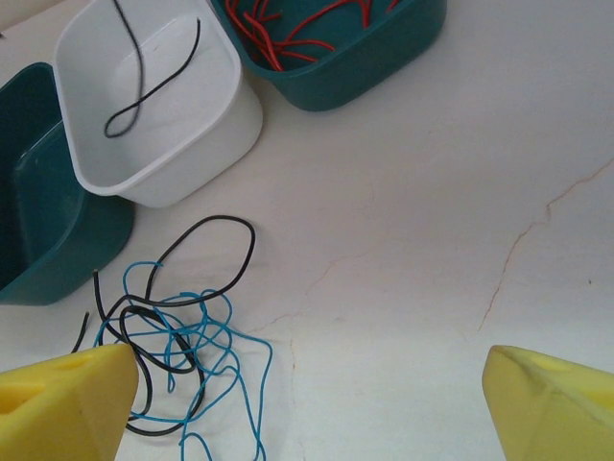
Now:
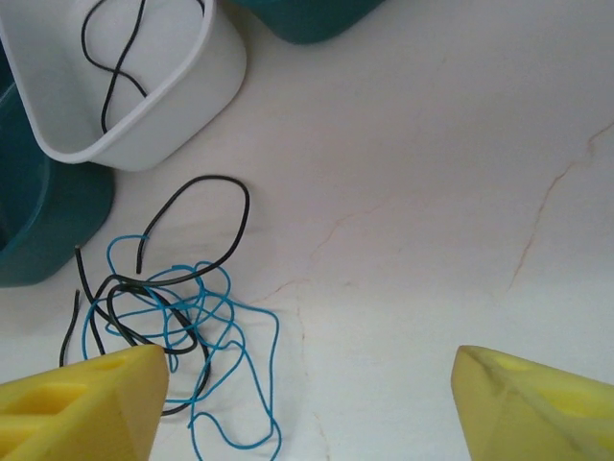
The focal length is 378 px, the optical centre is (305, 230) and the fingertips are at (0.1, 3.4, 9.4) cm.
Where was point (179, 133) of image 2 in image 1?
[199, 178]
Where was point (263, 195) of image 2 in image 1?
[267, 235]
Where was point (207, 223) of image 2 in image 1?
[215, 257]
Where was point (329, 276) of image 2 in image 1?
[321, 311]
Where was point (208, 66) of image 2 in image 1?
[231, 122]
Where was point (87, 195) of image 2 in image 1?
[109, 226]
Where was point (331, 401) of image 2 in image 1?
[315, 430]
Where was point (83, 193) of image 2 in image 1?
[107, 223]
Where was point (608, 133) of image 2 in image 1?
[564, 200]
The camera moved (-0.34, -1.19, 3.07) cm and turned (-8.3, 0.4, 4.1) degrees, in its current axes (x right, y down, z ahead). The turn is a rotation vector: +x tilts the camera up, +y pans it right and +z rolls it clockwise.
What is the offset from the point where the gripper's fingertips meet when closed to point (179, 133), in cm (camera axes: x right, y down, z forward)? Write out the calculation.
Match in image 1: (199, 178)
Lens distortion: small
Corrected for the turn = (199, 178) rotated by (8.3, -0.4, -4.1) degrees = (187, 129)
Disparity in x = 187 - 179 = 8 px, too small to triangulate
Depth ~ 27.5 cm
Right of the camera = (x - centre x) * depth / focal length = (179 - 305) * 27.5 / 378 = -9.2 cm
Down from the camera = (y - centre y) * depth / focal length = (133 - 230) * 27.5 / 378 = -7.1 cm
Offset = (right, down, depth) - fingertips = (-9.2, -7.1, 27.5) - (0.1, 3.4, 9.4) = (-9.3, -10.5, 18.1) cm
Between the fingers? no
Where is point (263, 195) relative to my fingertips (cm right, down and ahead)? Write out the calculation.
Match in image 1: (267, 235)
Lens distortion: small
Corrected for the turn = (267, 235) rotated by (8.3, -0.4, -4.1) degrees = (262, 183)
Disparity in y = 183 - 195 = -12 px
Pixels from centre = 183 - 230 = -47 px
Depth = (focal length * move down - pixels from centre * move ahead) / disparity = (378 * (-1.19) - (-47) * 3.07) / (-12) = (-449.82 - (-144.29)) / (-12) = -305.53 / (-12) = 25.5 cm
Right of the camera = (x - centre x) * depth / focal length = (263 - 305) * 25.5 / 378 = -2.8 cm
Down from the camera = (y - centre y) * depth / focal length = (195 - 230) * 25.5 / 378 = -2.4 cm
Offset = (right, down, depth) - fingertips = (-2.8, -2.4, 25.5) - (0.1, 3.4, 9.4) = (-2.9, -5.8, 16.1) cm
Between the fingers? no
